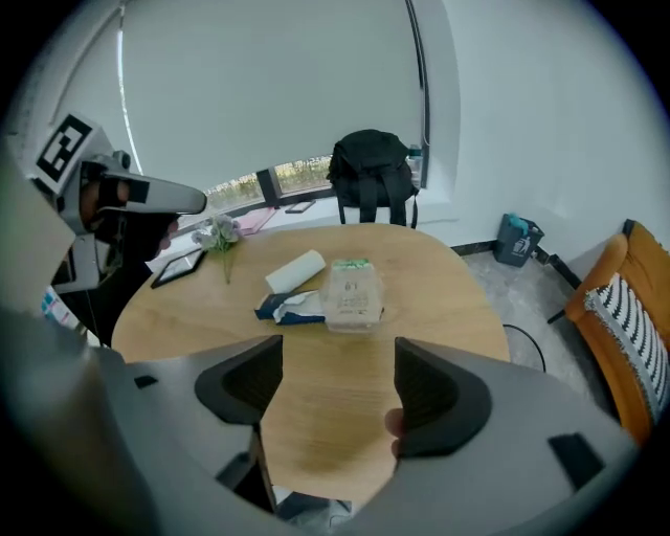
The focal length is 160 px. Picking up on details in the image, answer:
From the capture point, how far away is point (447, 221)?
0.72m

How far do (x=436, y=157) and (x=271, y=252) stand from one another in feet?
2.98

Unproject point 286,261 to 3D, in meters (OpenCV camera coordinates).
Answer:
(-0.109, -0.012, 0.337)

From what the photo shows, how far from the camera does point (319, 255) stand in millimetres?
282

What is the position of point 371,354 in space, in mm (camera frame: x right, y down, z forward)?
(41, 103, 170)

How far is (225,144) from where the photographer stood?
574mm

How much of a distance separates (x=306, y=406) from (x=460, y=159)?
3.038ft

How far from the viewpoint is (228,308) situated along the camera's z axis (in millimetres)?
250

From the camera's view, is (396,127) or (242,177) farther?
(242,177)

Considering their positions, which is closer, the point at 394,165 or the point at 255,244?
the point at 255,244

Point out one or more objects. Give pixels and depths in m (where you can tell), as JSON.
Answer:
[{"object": "box", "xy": [354, 295]}, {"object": "black backpack", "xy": [371, 172], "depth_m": 0.597}]

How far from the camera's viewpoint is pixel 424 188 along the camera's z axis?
2.680 ft

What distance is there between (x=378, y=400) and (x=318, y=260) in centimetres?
22.3

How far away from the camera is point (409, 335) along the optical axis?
0.585ft

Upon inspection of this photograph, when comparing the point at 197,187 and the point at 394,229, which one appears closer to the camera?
the point at 394,229

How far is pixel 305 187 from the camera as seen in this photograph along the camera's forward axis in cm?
89.8

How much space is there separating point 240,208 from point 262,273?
78.2 centimetres

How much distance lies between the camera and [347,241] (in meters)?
0.36
